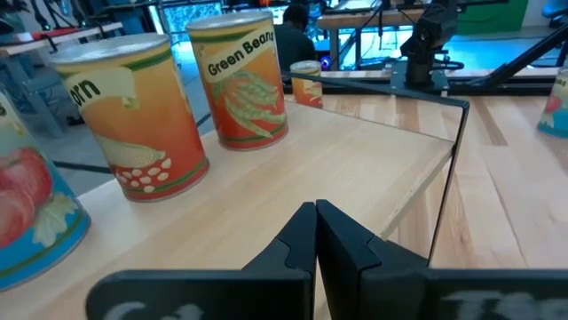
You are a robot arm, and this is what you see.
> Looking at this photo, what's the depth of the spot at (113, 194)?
approx. 216 millimetres
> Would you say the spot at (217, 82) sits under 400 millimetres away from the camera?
yes
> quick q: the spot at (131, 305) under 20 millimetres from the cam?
no
